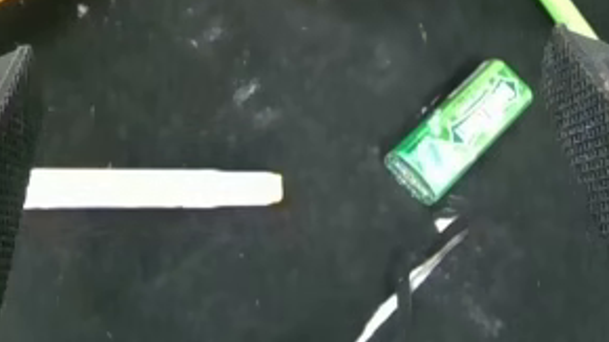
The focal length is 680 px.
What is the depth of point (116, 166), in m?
0.307
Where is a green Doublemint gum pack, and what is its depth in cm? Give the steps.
Position in the image: (460, 129)
Edge pixels: (437, 107), (481, 151)
Apparent size = √((481 - 437)² + (151 - 107)²) = 62 px
True size ≈ 3.0 cm
Distance from the camera = focal length · true size / apparent size = 680 · 3.0 / 62 = 32.9 cm
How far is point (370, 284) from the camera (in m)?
0.306
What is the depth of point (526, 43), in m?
0.375
